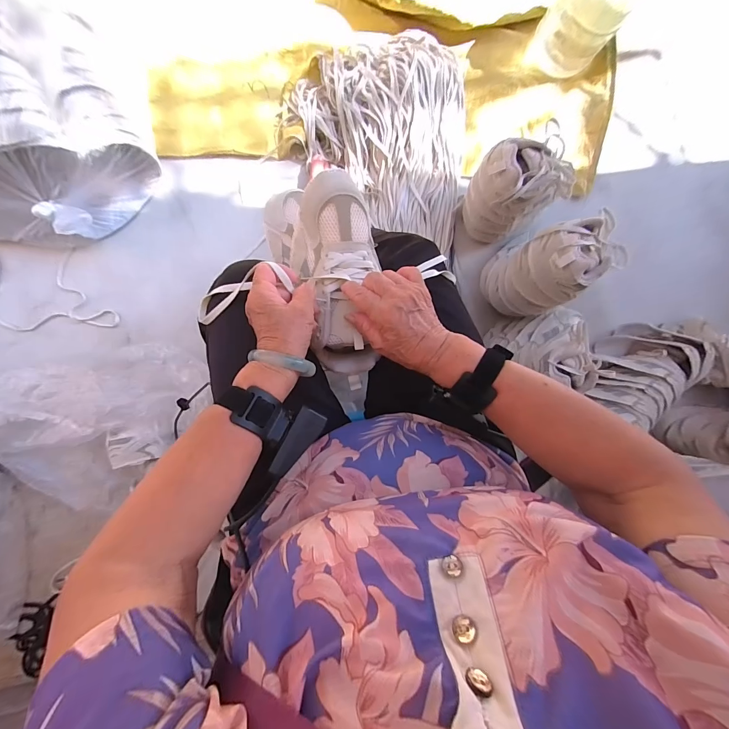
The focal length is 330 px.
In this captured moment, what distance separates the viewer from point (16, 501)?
68.3 centimetres

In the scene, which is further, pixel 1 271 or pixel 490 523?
pixel 1 271

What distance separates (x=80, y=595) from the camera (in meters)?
0.201

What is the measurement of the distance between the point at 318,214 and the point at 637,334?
3.056ft

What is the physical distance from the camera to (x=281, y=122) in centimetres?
75.4

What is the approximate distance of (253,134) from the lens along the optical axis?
29.63 inches

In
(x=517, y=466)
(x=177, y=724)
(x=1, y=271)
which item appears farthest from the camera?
(x=1, y=271)

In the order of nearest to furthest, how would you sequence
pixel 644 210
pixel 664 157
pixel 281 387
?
pixel 281 387 < pixel 664 157 < pixel 644 210

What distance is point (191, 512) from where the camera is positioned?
0.244 m

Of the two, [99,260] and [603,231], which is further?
[99,260]

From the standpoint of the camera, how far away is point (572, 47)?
0.838 metres

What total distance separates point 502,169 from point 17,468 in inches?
43.57

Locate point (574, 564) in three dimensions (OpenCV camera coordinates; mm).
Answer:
(125, 119, 196)

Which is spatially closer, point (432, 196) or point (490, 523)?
point (490, 523)

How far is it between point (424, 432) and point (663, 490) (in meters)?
0.191

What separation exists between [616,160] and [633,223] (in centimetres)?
51.5

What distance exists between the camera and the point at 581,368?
60.8 cm

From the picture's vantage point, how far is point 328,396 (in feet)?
1.457

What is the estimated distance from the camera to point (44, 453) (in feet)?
2.227

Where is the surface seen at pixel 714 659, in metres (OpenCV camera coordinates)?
(0.161, 0.135, 0.151)

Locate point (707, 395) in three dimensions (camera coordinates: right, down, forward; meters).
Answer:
(0.921, 0.082, 0.883)

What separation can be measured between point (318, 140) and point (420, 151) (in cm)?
23.2

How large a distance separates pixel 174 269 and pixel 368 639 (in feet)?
2.650
